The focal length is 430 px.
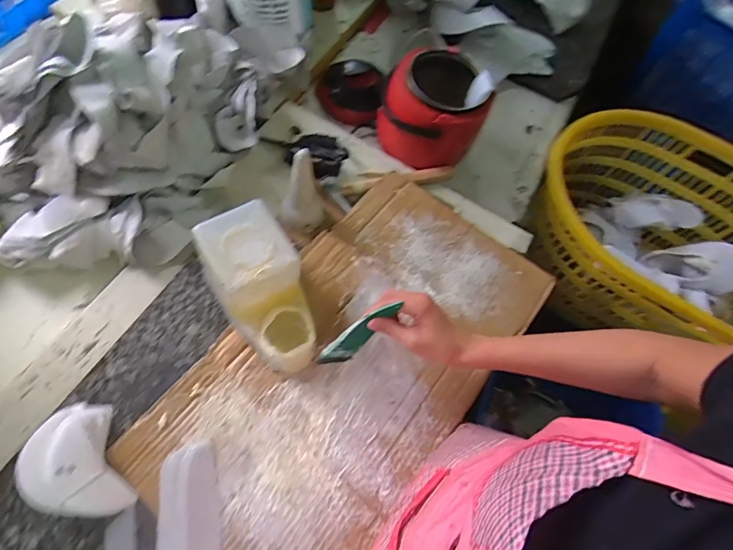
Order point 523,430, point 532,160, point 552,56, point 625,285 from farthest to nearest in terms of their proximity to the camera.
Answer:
point 523,430
point 552,56
point 532,160
point 625,285

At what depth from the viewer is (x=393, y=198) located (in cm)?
74.0

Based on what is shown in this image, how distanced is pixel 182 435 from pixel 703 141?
4.104 feet

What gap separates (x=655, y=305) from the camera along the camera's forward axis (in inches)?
33.51

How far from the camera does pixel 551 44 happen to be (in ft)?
3.595

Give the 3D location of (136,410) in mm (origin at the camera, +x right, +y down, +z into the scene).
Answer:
(-307, 180, 536)

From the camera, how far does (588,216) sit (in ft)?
3.425

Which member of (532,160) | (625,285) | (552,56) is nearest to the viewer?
(625,285)

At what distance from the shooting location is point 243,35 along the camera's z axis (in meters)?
0.809

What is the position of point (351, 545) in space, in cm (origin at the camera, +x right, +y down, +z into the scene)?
(-2.0, 32.4, 51.0)

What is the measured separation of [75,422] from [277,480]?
25.6 centimetres

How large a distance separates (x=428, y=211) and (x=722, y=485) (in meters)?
0.559

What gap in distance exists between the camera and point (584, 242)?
0.885 metres

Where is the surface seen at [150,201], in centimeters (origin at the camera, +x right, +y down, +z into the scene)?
(-33.1, -11.1, 61.6)

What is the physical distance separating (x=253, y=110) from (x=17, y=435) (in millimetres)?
588

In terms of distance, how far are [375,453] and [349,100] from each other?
0.699 metres

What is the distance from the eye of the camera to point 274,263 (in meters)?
0.518

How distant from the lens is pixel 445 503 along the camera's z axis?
0.441m

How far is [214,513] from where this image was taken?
49.4cm

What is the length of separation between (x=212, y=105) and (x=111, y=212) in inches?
10.61

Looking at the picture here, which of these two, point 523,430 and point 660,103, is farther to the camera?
point 660,103

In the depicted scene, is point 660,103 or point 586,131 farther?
point 660,103

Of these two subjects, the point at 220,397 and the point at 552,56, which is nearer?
the point at 220,397
